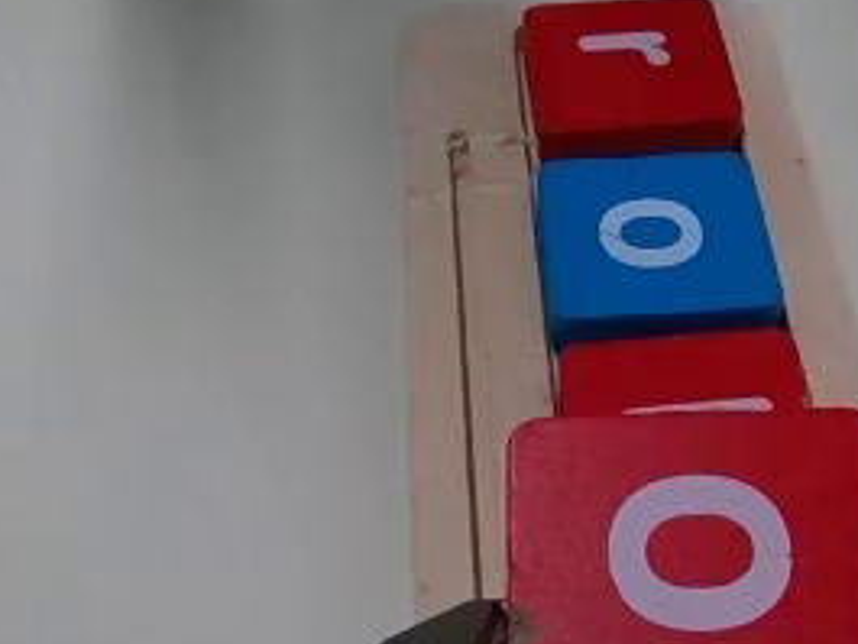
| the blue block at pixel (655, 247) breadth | 3.1 centimetres |
